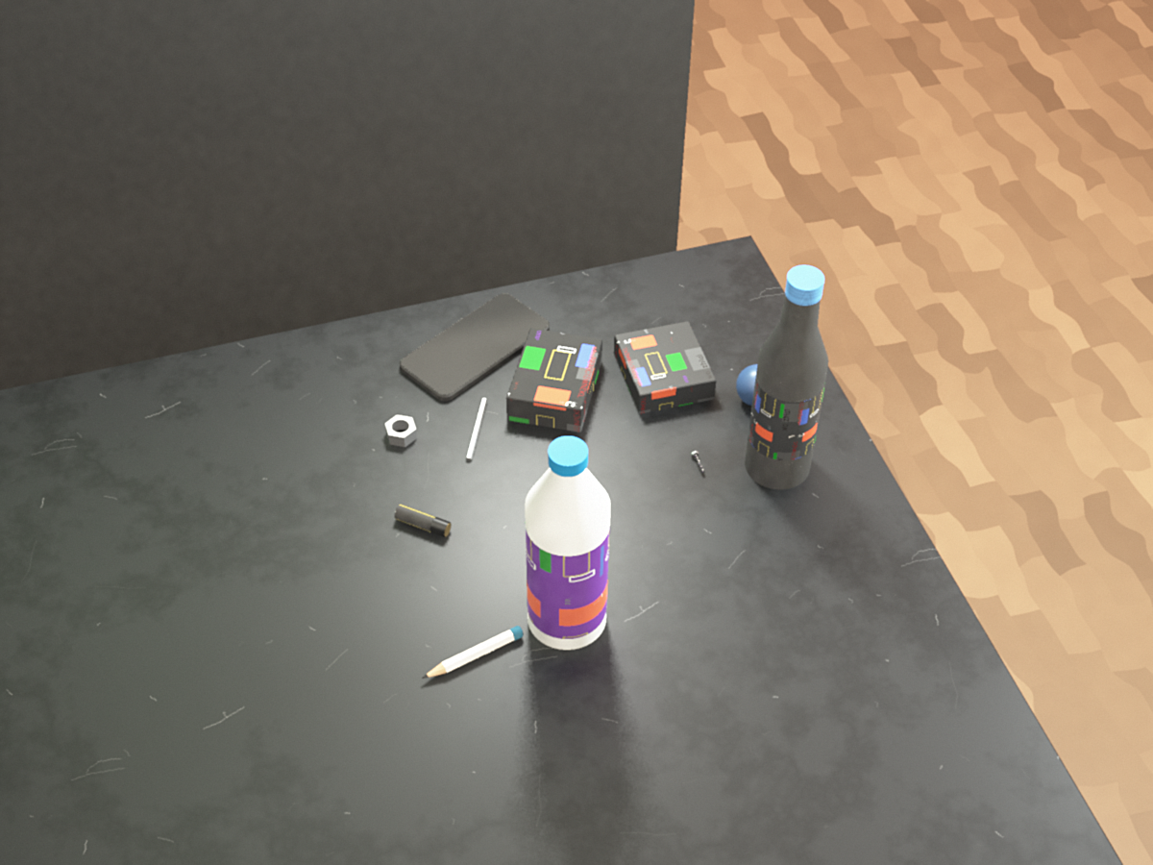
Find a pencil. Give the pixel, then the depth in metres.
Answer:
(477,652), 1.337 metres

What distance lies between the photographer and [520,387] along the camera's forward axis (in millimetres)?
1511

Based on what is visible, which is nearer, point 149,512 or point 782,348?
point 782,348

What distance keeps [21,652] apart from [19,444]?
23.8 cm

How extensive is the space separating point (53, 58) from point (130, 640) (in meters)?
0.59

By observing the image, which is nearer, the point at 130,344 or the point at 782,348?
the point at 782,348

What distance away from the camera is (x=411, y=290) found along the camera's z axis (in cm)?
192.4

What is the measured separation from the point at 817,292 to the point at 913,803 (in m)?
0.41

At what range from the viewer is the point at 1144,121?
3255mm

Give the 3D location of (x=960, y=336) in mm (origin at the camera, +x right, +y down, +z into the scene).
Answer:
(671, -167, 2832)

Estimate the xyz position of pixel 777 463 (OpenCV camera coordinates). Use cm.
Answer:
(18.0, 2.8, 144.6)

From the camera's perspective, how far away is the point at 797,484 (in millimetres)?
1474

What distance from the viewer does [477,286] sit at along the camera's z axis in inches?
76.85

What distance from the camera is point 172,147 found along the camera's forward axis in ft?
5.51

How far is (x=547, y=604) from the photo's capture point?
4.299 feet

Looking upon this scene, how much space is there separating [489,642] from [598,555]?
137 millimetres

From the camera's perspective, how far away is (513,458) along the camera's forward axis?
4.899ft

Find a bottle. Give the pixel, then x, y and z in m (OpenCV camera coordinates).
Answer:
(567,550), at (-0.007, 0.091, 1.252)

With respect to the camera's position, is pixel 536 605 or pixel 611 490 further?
pixel 611 490
